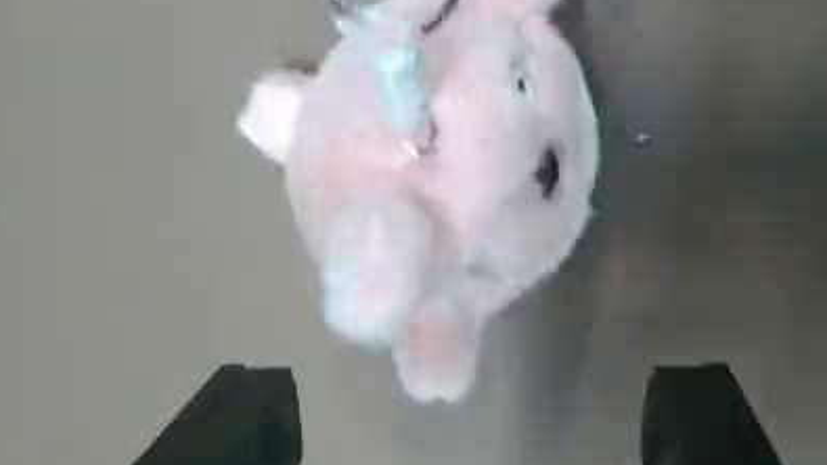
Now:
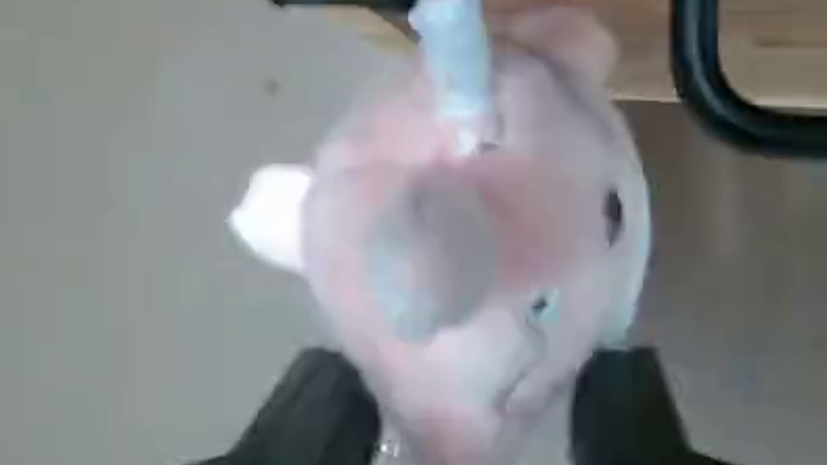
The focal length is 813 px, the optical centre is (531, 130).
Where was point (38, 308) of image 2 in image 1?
out of view
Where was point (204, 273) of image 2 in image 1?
out of view
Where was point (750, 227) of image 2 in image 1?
out of view
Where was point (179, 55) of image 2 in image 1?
out of view
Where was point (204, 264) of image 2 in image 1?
out of view
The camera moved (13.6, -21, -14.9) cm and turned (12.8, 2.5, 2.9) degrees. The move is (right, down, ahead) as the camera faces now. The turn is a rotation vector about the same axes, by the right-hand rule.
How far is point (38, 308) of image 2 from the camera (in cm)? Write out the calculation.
Same point in image 1: out of view, so can't triangulate
Estimated depth ≈ 39.5 cm
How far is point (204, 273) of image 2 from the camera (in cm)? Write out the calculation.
Same point in image 1: out of view, so can't triangulate
Estimated depth ≈ 38.9 cm
